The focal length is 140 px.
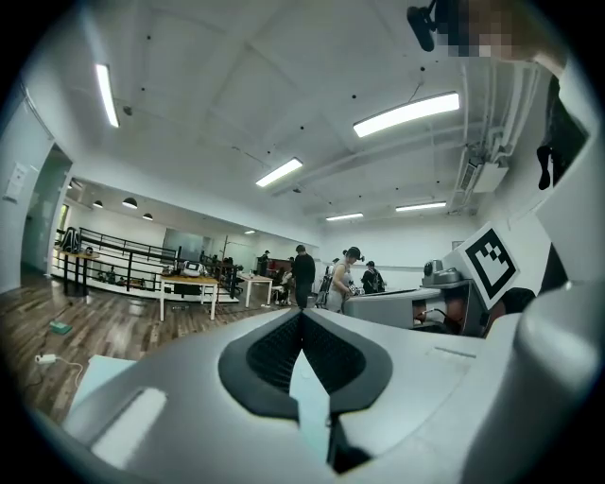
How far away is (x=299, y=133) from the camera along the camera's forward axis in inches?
92.03

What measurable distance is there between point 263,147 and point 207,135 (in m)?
1.283

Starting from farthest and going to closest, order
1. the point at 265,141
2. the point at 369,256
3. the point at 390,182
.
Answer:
the point at 369,256 → the point at 390,182 → the point at 265,141

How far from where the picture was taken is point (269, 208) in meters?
4.451

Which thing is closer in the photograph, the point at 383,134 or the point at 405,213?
the point at 383,134

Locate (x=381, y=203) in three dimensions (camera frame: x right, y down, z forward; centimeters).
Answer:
(239.5, -111.5, 393.6)

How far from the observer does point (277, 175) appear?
2412mm

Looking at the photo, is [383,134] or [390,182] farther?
[390,182]

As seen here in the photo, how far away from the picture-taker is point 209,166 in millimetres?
3097

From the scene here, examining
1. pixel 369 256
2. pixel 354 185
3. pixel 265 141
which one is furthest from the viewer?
pixel 369 256

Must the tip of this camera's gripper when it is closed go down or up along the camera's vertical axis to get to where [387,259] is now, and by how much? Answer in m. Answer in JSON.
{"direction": "down", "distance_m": 0.606}

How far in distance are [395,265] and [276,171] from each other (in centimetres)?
458.5

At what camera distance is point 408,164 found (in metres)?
2.456

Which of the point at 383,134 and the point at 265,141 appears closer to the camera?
the point at 383,134

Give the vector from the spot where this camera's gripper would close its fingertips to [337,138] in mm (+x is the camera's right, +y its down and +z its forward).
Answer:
(664, -1977, 2207)

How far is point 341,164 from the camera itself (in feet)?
9.581

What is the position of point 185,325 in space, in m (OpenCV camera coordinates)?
(-1.867, 1.370, 1.712)

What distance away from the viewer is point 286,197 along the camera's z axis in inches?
183.99

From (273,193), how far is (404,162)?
361.4 centimetres

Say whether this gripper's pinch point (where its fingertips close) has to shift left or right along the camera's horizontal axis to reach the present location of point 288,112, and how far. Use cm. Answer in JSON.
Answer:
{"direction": "left", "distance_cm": 23.3}

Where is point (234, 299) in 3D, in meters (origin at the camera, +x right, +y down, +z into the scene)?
(-1.845, 1.614, 3.551)

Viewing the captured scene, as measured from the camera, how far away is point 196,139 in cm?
239.2

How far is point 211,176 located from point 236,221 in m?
1.390

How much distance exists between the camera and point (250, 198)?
4.007 meters

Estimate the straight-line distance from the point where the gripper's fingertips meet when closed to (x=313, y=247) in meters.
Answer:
6.219

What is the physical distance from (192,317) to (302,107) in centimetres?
407.7

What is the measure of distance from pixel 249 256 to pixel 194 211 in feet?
11.696
